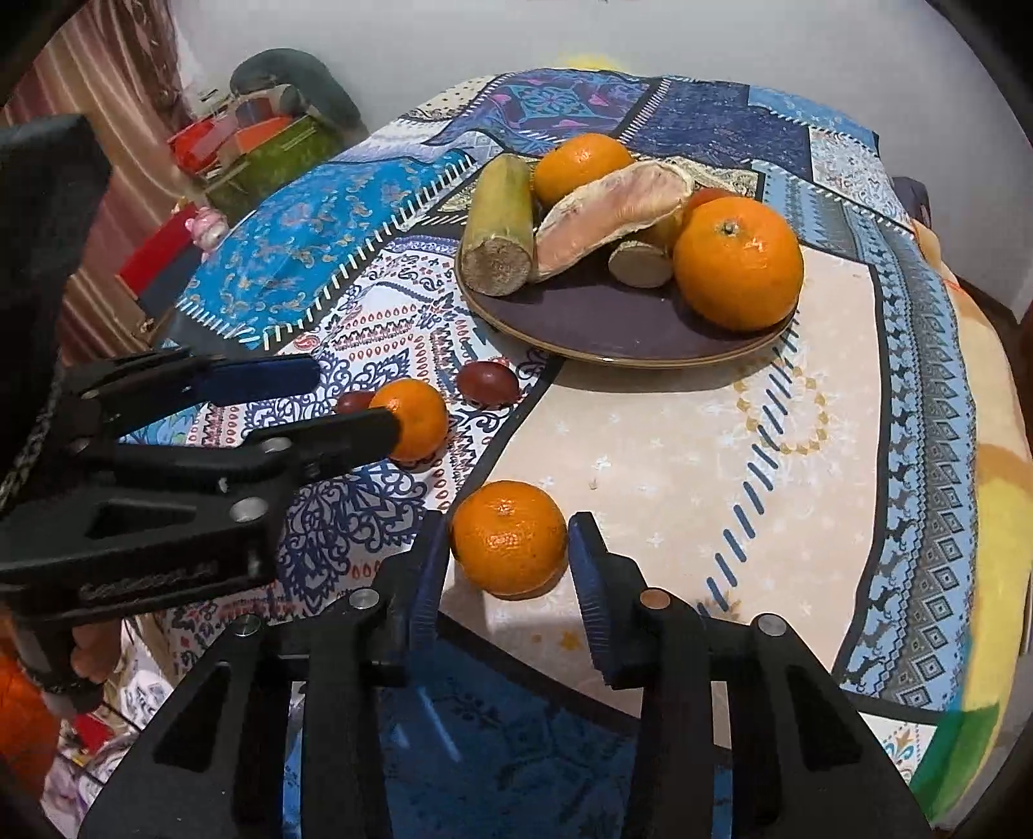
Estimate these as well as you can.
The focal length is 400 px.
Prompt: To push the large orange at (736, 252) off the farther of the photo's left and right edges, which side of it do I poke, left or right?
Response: Right.

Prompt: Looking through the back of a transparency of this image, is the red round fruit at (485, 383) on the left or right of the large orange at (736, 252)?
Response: Right.

